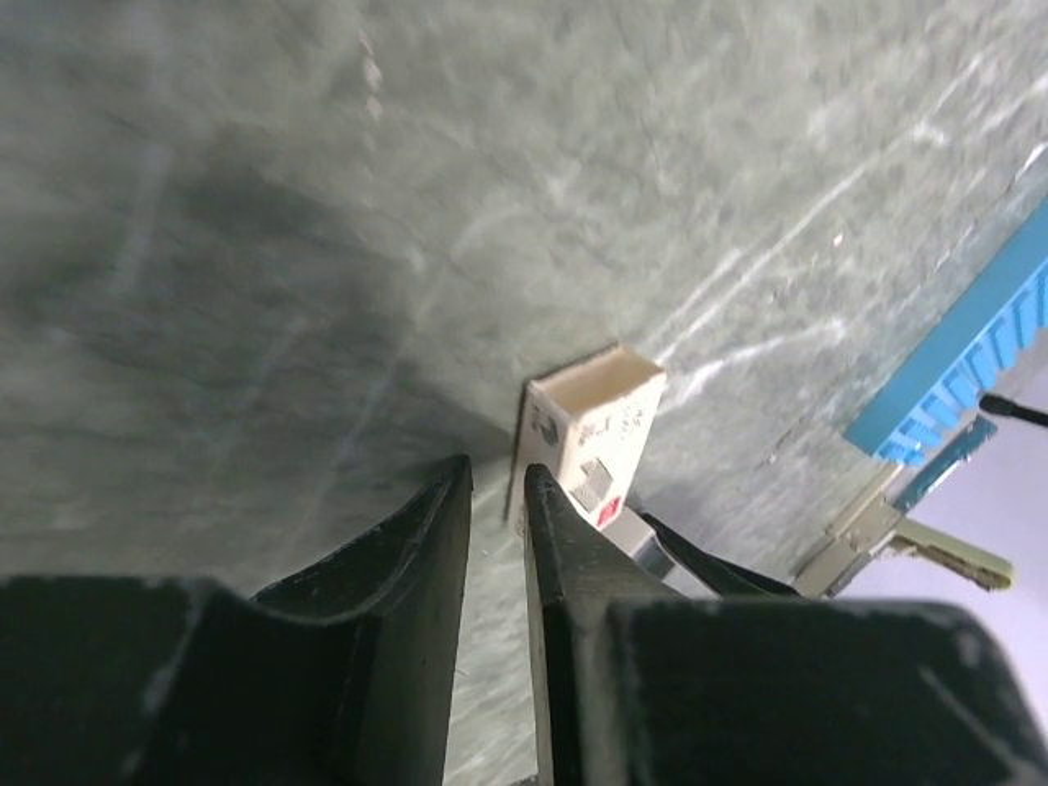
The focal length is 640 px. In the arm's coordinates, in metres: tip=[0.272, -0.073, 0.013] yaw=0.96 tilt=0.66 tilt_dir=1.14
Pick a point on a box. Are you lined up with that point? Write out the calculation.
Box: at (587, 416)
Where the gripper would land if lowered straight down: (480, 456)
Offset right in the image ≈ 0.017 m
Offset up in the image ≈ 0.017 m
Image right, in the arm's axes = (cos(yaw), sin(yaw)) = (cos(0.96), sin(0.96)) = (0.574, 0.819)
Image up, in the arm's axes = (-sin(yaw), cos(yaw)) = (-0.819, 0.574)
Move = offset right × image right + offset up × image up = 0.017 × (0.574, 0.819) + 0.017 × (-0.819, 0.574) = (-0.004, 0.024) m
Goal = tip + move = (0.272, -0.073) + (-0.004, 0.024) = (0.268, -0.049) m
Length of the move = √((-0.004)² + 0.024²) = 0.024 m
Lined up (within 0.02 m)? 0.024 ≥ 0.02, so no
